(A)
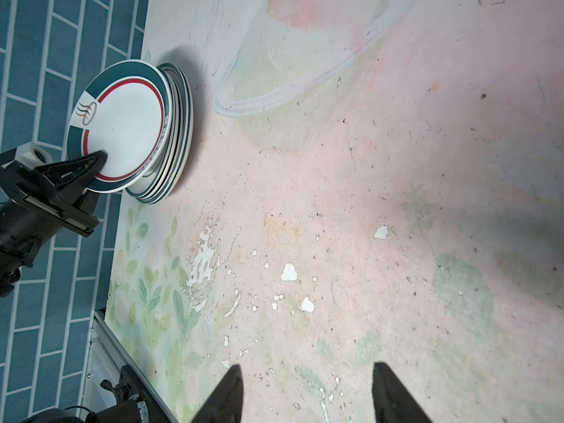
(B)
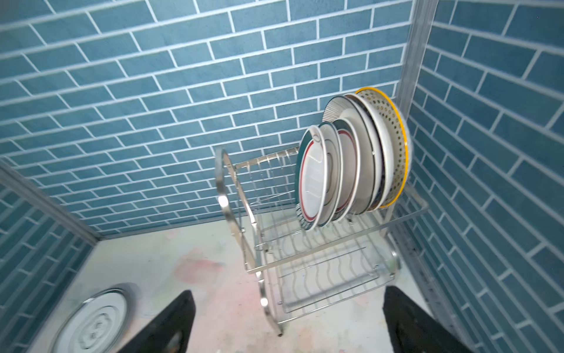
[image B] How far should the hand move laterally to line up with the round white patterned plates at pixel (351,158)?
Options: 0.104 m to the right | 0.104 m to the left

0.104 m to the right

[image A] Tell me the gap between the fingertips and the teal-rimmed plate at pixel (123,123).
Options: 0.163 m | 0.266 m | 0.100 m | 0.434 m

0.434 m

